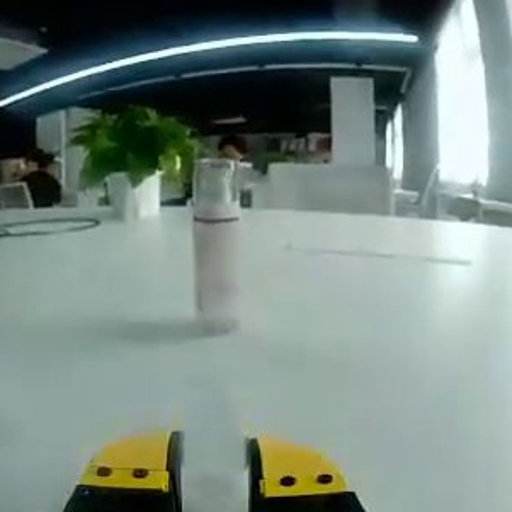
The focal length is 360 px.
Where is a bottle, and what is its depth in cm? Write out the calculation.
Location: (218, 211)
Endpoints: (216, 159), (216, 332)
Span in the image = 332 - 159 = 173 px
Actual span ~ 12.2 cm
Distance from the camera = focal length * actual span / span in the image = 360 * 12.2 / 173 = 25.4 cm
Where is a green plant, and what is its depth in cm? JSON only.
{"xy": [135, 143], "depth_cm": 85.4}
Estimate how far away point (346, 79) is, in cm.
472.9
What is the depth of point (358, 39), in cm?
358.4
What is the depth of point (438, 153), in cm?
347.2
